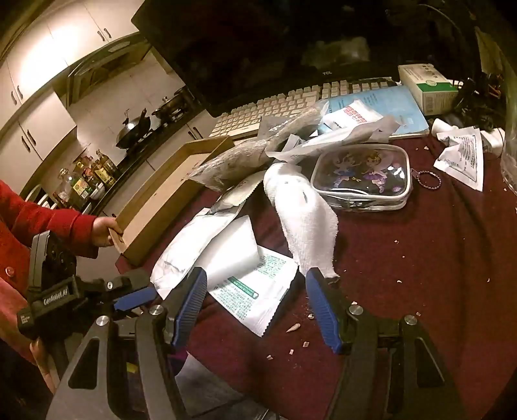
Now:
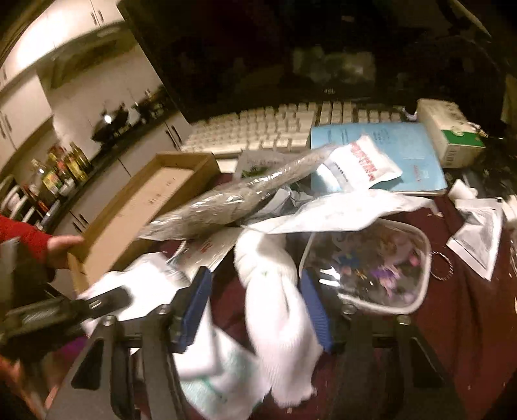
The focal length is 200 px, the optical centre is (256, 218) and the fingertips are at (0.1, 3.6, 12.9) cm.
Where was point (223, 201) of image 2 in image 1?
[253, 145]
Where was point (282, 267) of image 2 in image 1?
[298, 177]
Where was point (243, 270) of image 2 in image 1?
[270, 188]
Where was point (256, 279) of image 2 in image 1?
[280, 187]
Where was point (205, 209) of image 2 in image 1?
[240, 151]
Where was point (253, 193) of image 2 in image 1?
[273, 137]
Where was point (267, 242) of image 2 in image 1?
[286, 167]
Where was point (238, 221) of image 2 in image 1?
[264, 166]
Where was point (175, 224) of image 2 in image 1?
[218, 164]
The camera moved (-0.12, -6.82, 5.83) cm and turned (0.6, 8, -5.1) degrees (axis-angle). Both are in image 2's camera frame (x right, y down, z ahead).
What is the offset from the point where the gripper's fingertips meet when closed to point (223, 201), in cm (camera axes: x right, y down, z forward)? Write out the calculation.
In image 1: (253, 145)
Lens distortion: small
Without the rotation = (253, 145) rotated by (-0.6, -8, 5.1) degrees = (231, 145)
Shift in y = 145 - 201 = -56 px
Pixels from centre = 145 - 218 = -73 px
Depth = (focal length * move down - pixels from centre * move ahead) / shift = (200 * (-6.82) - (-73) * 5.83) / (-56) = (-1364 - (-425.59)) / (-56) = -938.41 / (-56) = 16.8 cm
Right of the camera = (x - centre x) * depth / focal length = (223 - 256) * 16.8 / 200 = -2.8 cm
Down from the camera = (y - centre y) * depth / focal length = (201 - 218) * 16.8 / 200 = -1.4 cm
From the fingertips = (right, down, depth) - fingertips = (-2.8, -1.4, 16.8) - (0.1, 3.6, 12.9) = (-2.9, -5.0, 3.9) cm
Would closing now pinch that exact spot? no
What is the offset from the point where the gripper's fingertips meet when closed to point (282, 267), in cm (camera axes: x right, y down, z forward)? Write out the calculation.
In image 1: (298, 177)
Lens distortion: small
Without the rotation = (298, 177) rotated by (-0.6, -8, 5.1) degrees = (273, 183)
Shift in y = 183 - 267 = -84 px
Pixels from centre = 183 - 218 = -35 px
Depth = (focal length * move down - pixels from centre * move ahead) / shift = (200 * (-6.82) - (-35) * 5.83) / (-84) = (-1364 - (-204.05)) / (-84) = -1159.95 / (-84) = 13.8 cm
Right of the camera = (x - centre x) * depth / focal length = (282 - 256) * 13.8 / 200 = 1.8 cm
Down from the camera = (y - centre y) * depth / focal length = (267 - 218) * 13.8 / 200 = 3.4 cm
From the fingertips = (right, down, depth) - fingertips = (1.8, 3.4, 13.8) - (0.1, 3.6, 12.9) = (1.7, -0.2, 0.9) cm
Would closing now pinch that exact spot? maybe
